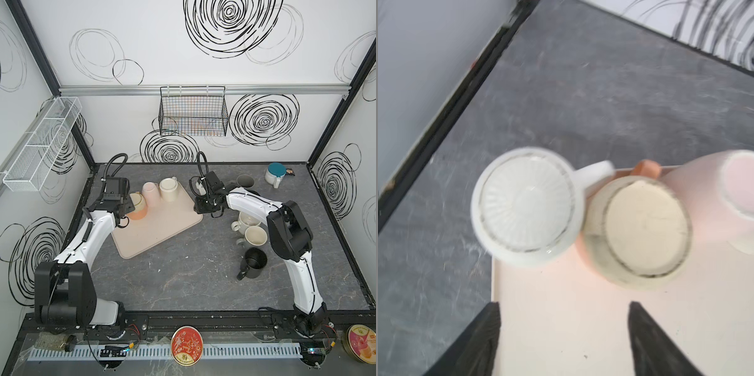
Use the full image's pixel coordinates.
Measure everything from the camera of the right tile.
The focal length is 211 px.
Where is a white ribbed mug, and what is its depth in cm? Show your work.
Position in the image: (525, 208)
Edges: (472, 196), (583, 216)
Size in pixels = sqrt((583 - 472)^2 + (216 - 196)^2) = 113 px
True size: about 9.0 cm
Depth = focal length * true size / size in pixels = 211 * 9.0 / 113 = 16.8 cm
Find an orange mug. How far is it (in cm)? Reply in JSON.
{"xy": [636, 234], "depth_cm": 15.8}
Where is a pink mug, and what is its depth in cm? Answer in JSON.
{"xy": [746, 189], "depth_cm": 15.9}
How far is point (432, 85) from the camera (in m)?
0.302
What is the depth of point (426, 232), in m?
0.243
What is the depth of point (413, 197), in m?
0.252
